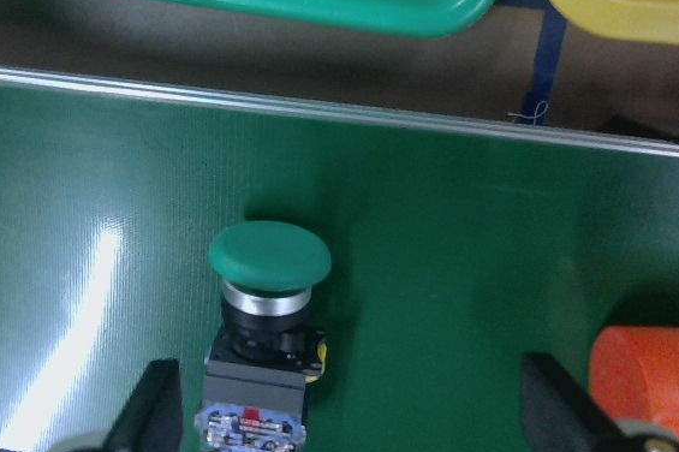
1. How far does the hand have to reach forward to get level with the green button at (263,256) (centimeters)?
I'd say 1.4 centimeters.
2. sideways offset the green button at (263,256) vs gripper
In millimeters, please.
I'd say 24 millimeters left.
